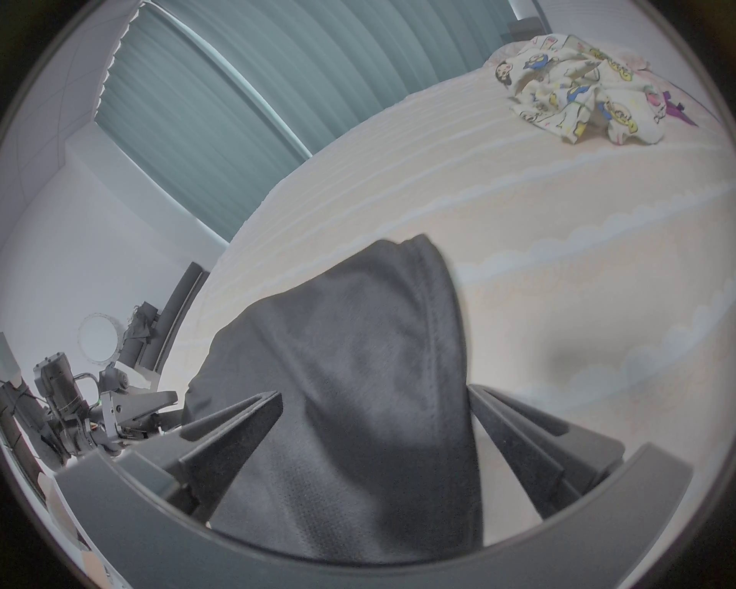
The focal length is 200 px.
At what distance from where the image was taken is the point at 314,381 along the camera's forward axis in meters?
0.11

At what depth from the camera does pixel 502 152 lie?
0.491ft

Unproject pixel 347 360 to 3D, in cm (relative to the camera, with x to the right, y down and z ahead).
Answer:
(-1.2, 3.8, 11.3)

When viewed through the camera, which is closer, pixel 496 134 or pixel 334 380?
pixel 334 380

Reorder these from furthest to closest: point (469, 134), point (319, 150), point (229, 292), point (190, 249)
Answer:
1. point (190, 249)
2. point (319, 150)
3. point (229, 292)
4. point (469, 134)

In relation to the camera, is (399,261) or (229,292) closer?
(399,261)

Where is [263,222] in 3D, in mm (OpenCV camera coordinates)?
(-351, -245, 604)

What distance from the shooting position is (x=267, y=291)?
0.859 ft

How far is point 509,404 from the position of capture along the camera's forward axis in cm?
6.2

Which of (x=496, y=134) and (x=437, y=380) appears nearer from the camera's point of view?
(x=437, y=380)

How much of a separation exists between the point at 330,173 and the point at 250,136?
4.679 feet

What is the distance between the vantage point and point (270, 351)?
15.2 cm

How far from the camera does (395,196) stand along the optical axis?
0.680 feet

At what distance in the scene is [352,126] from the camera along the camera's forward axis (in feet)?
3.76

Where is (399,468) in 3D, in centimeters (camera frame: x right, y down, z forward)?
(1.4, 7.5, 6.9)

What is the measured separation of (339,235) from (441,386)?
0.639 feet

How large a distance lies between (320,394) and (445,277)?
0.10 m

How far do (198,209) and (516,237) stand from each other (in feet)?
8.77

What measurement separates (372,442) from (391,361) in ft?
0.14

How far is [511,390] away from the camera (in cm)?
7.1

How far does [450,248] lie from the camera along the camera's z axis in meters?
0.13

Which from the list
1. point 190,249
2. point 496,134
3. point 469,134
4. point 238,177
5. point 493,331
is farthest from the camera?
point 190,249

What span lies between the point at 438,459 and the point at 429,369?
40mm
